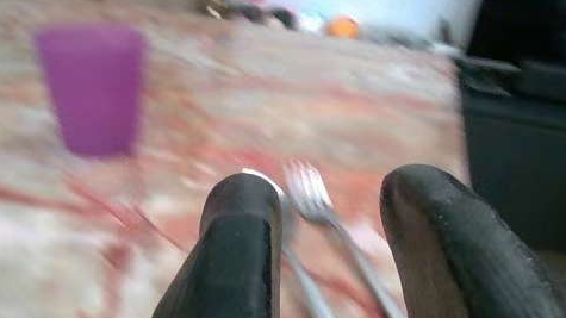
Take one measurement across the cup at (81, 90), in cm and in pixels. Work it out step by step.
True span ≈ 5.8 cm
Opposite edges: (49, 90), (141, 90)
Span in pixels = 141 − 49 = 92 px
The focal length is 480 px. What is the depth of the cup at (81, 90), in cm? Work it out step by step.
Distance = focal length × true span ÷ span in pixels = 480 × 5.8 ÷ 92 = 30.3 cm
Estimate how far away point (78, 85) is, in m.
0.31
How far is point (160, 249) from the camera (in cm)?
25.7
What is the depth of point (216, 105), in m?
0.48
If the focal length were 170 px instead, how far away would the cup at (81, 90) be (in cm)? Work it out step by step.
Distance = focal length × true span ÷ span in pixels = 170 × 5.8 ÷ 92 = 10.7 cm
